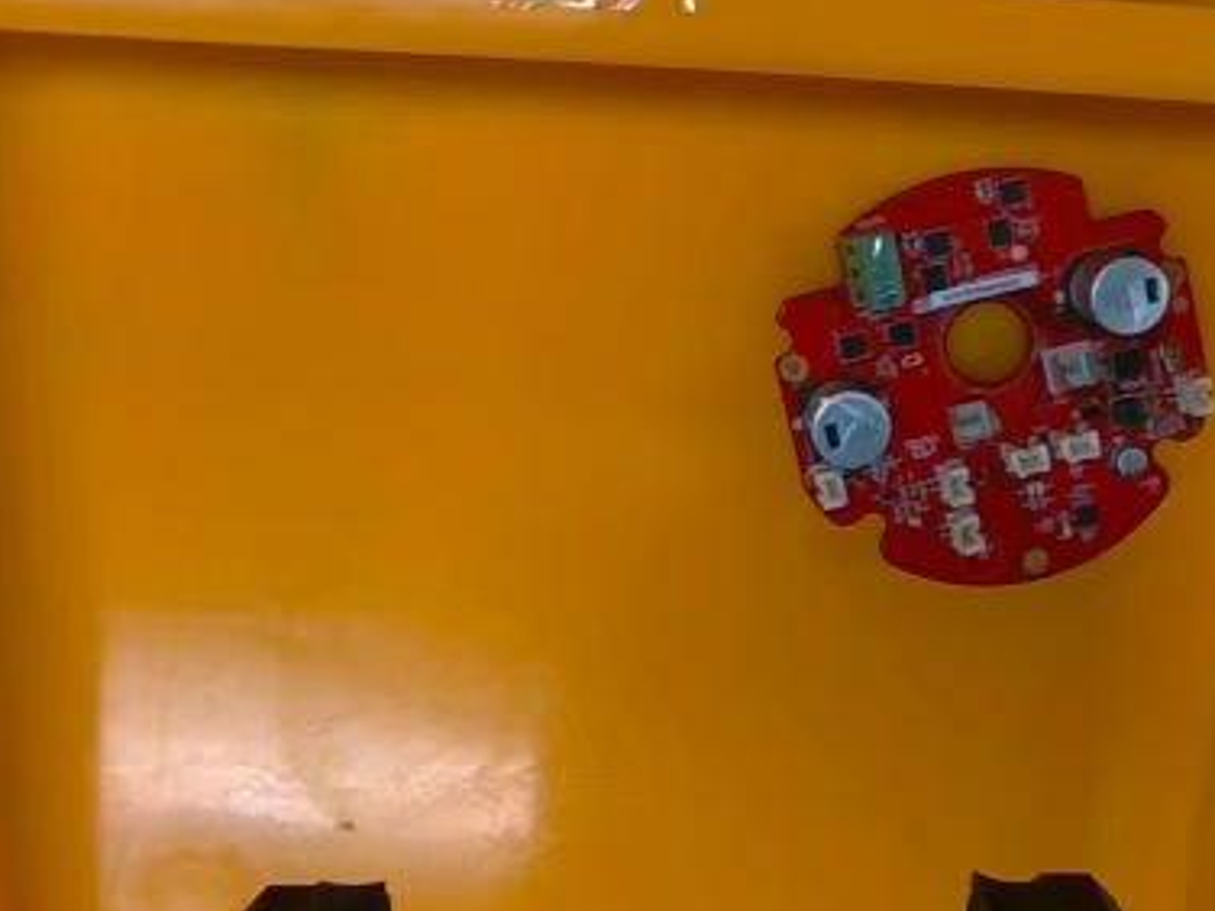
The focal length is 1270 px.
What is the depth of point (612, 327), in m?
0.28
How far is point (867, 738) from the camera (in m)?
0.31
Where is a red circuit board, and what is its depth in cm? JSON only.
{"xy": [1067, 457], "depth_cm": 27.3}
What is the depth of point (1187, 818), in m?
0.32
